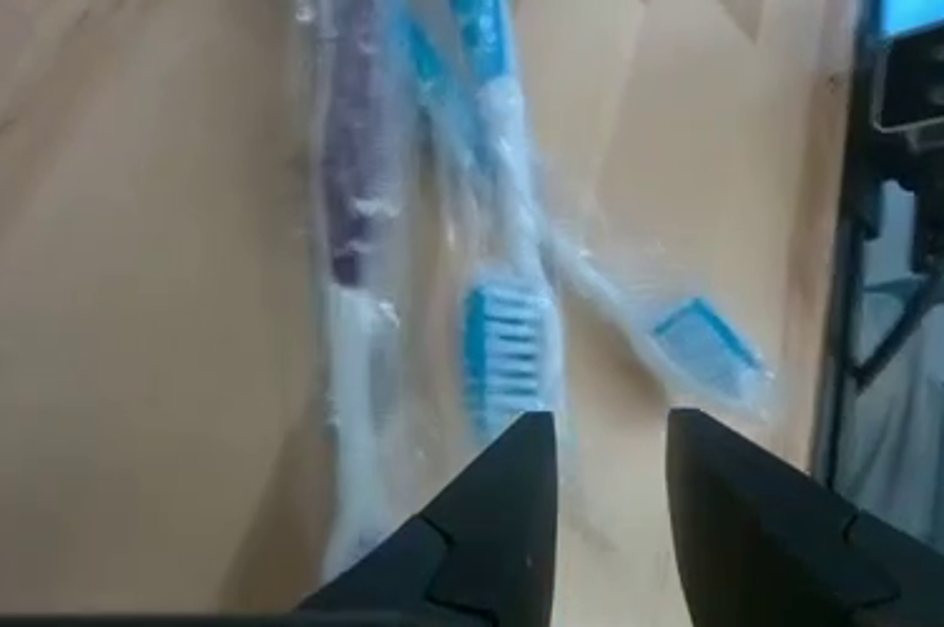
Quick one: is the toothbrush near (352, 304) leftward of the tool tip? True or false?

true

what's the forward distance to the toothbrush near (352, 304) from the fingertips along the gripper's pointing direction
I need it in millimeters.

Roughly 16mm.

